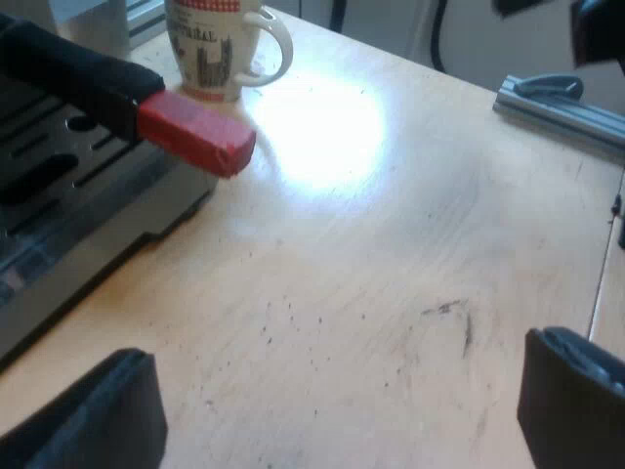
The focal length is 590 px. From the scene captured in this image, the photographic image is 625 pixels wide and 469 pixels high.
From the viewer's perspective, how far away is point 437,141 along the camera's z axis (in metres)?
0.532

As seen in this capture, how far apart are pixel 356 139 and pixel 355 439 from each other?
0.919 feet

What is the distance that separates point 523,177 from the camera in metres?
0.512

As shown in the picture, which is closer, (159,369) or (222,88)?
(159,369)

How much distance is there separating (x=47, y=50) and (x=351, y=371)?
226 mm

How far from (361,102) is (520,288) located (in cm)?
24.2

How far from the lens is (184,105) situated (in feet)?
0.843

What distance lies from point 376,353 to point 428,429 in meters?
0.054

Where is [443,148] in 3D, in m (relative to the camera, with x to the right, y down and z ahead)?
(0.109, -0.090, 0.525)

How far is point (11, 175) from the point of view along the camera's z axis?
338mm

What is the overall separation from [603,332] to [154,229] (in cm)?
30.6

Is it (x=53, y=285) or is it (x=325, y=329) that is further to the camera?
(x=325, y=329)

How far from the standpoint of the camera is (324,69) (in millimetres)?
591

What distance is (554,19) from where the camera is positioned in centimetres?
114.3

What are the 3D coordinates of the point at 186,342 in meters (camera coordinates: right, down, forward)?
(-0.078, 0.054, 0.343)

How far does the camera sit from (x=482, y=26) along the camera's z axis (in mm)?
1225

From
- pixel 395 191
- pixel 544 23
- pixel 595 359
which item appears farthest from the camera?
pixel 544 23

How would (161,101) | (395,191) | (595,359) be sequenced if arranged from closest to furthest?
(595,359) → (161,101) → (395,191)

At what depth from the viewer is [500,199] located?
0.484 meters

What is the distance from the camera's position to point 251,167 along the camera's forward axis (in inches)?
18.33

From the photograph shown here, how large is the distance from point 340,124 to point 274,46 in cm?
14.2

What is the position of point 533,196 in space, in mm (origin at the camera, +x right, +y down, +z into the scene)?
(177, -44, 494)

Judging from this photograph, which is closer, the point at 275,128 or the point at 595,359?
the point at 595,359
